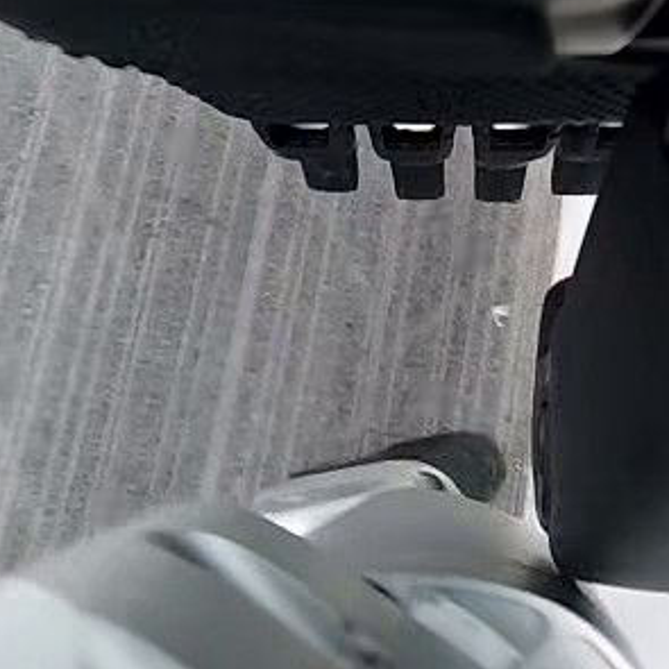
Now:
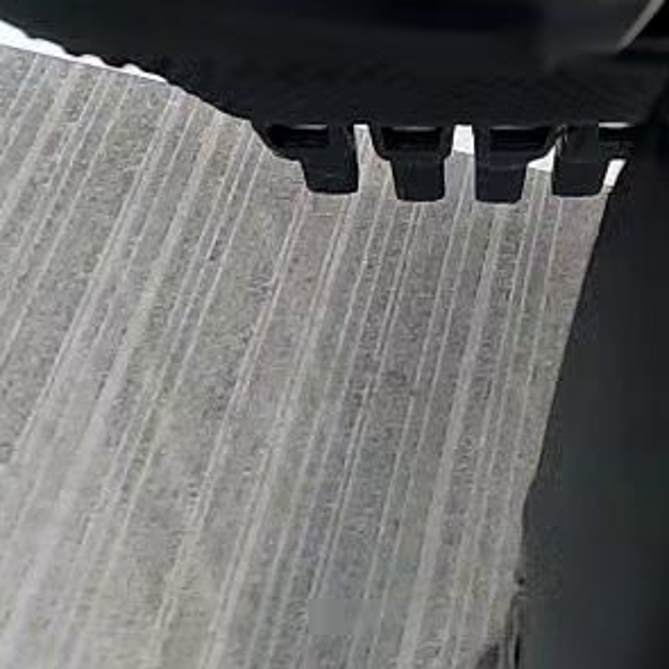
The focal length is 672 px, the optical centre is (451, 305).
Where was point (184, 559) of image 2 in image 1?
out of view
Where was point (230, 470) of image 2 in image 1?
[8, 307]
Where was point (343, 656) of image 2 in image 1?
[145, 481]
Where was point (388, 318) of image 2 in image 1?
[178, 141]
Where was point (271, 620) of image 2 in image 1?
[65, 452]
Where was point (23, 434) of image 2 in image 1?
out of view
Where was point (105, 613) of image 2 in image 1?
out of view
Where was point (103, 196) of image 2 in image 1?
out of view
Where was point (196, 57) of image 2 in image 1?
on the gripper
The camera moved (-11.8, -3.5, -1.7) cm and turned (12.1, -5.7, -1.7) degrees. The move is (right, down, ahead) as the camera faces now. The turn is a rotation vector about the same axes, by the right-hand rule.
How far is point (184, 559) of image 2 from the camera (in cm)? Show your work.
In image 1: out of view, so can't triangulate
Estimated depth ≈ 57.6 cm
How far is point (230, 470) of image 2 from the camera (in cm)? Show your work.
In image 1: (8, 307)
Lens distortion: small
Without the rotation = (8, 307) rotated by (-12.1, 5.7, 1.7) degrees = (89, 435)
Shift in x = 89 - 230 = -141 px
Pixels from centre = 89 - 451 = -362 px
Depth = (focal length × move right - pixels from centre × move ahead) / shift = (672 × (-11.8) - (-362) × (-1.7)) / (-141) = (-7929.6 - 615.4) / (-141) = -8545 / (-141) = 60.6 cm
